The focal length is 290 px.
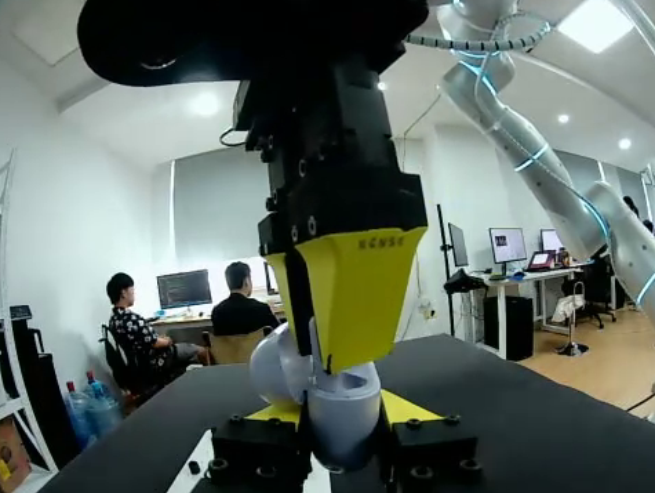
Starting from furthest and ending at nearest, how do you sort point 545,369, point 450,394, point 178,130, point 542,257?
1. point 178,130
2. point 542,257
3. point 545,369
4. point 450,394

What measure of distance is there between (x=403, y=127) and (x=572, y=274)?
235.4 cm

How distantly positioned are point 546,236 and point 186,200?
4152 mm

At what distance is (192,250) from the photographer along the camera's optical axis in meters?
2.915

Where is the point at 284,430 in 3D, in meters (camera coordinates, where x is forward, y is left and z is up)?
(0.069, 0.013, -0.051)

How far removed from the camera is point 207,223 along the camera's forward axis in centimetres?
294.9

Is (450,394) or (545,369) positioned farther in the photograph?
(545,369)

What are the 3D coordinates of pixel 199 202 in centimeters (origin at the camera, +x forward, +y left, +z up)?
(297.6, 141.1, 51.6)

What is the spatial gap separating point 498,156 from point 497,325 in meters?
2.025

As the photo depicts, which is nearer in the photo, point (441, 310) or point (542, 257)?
point (542, 257)

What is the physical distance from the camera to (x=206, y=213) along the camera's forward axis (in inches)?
116.59

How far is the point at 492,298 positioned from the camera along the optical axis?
230.0cm

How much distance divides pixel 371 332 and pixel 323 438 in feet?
0.132

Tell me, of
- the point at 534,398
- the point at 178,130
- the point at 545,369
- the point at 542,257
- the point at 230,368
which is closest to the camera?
the point at 534,398

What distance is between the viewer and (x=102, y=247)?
2020 mm

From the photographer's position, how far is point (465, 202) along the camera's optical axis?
2.868 metres

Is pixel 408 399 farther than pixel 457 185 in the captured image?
No

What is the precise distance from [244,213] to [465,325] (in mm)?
2553

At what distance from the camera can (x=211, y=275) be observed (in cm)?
288.3

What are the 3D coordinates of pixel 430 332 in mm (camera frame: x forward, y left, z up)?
(2844, -1096, -890)

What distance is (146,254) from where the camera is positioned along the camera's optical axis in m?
2.777

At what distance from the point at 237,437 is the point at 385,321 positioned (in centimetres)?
5.0

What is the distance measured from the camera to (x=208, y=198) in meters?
2.981
